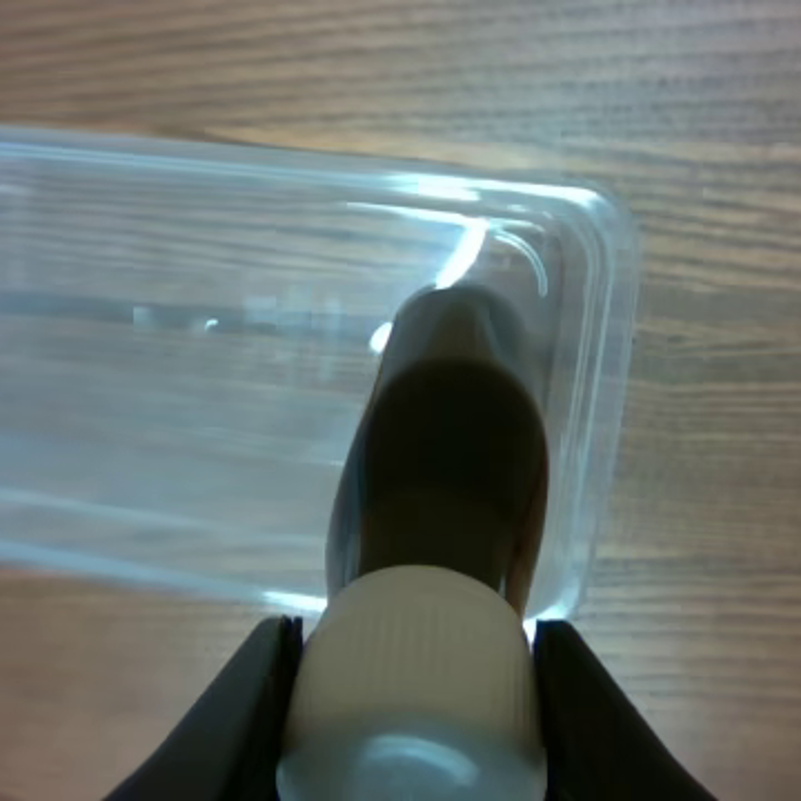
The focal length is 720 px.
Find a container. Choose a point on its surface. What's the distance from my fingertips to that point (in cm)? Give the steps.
Where the fingertips would meet: pixel (410, 662), depth ≈ 9.5 cm
Container: pixel (50, 323), depth ≈ 32.3 cm
Forward = object depth - fingertip depth = 32.3 - 9.5 = 22.8 cm
Right of the fingertips ≈ -16.2 cm
Down from the fingertips ≈ -6.8 cm
Total distance = √(forward² + right² + down²) = √(22.8² + (-16.2)² + (-6.8)²) = 28.8 cm
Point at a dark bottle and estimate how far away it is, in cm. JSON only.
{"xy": [441, 503], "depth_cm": 10.3}
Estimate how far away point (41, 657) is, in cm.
36.6
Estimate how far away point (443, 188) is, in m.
0.286
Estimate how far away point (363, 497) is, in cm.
11.0
